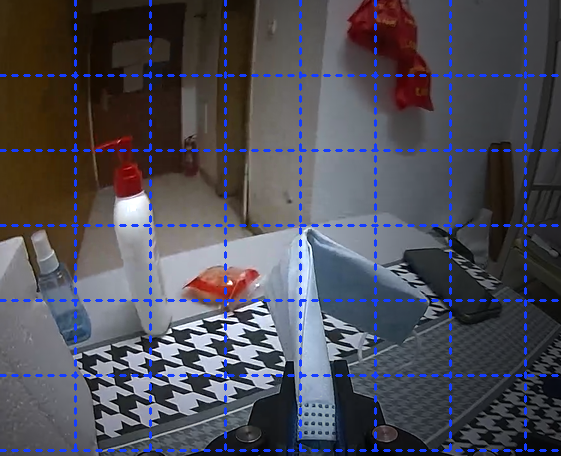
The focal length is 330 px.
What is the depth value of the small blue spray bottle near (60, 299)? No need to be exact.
11 inches

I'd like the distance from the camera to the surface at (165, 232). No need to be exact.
90 inches

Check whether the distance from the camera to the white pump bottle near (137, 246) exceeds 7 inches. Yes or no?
yes

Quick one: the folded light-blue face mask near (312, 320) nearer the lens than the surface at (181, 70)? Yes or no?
yes

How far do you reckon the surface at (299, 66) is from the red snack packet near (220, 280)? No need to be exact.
51 inches

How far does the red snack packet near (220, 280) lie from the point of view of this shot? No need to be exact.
15 inches

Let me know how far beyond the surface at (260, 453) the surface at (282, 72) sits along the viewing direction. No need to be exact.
57 inches

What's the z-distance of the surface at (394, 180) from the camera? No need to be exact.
63 inches

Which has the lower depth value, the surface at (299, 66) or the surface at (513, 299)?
the surface at (513, 299)

